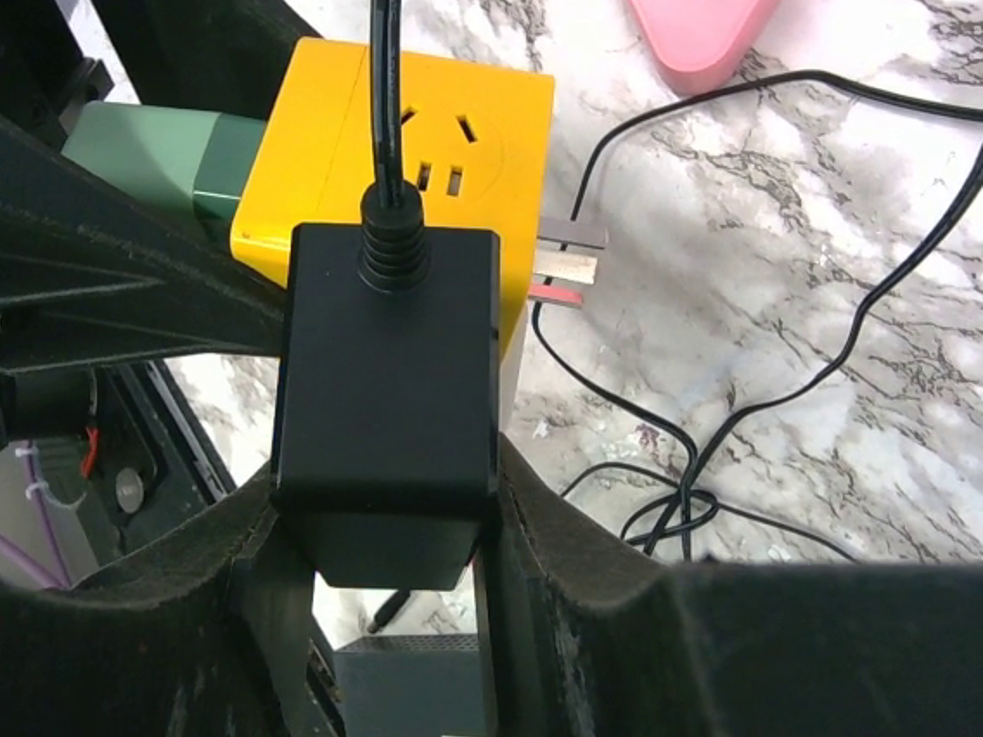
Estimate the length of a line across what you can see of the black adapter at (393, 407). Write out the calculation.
Actual size ≈ 2.9 cm
Edge pixels: (277, 403), (497, 411)
Size in pixels = √((497 - 277)² + (411 - 403)²) = 220 px
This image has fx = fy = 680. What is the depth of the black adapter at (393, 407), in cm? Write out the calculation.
Distance from the camera = focal length · actual size / size in pixels = 680 · 2.9 / 220 = 9.0 cm
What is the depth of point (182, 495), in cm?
43.2
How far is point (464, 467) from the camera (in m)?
0.088
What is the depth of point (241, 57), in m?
0.167
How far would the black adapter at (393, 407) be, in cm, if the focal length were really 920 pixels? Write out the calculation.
Distance from the camera = focal length · actual size / size in pixels = 920 · 2.9 / 220 = 12.1 cm
